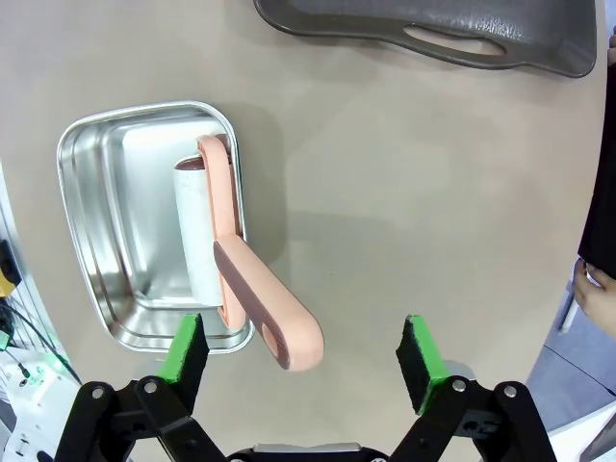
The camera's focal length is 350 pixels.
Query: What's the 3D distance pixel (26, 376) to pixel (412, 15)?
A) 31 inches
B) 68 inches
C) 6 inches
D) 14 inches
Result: A
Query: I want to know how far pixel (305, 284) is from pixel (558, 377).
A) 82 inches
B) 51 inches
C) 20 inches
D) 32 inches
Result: A
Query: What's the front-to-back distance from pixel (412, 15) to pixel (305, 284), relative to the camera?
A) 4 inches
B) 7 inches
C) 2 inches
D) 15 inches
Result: A
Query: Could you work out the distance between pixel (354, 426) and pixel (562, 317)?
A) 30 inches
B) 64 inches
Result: B
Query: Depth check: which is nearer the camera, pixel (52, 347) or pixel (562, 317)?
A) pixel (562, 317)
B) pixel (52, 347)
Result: B
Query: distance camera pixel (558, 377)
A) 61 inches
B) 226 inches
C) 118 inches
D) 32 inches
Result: A
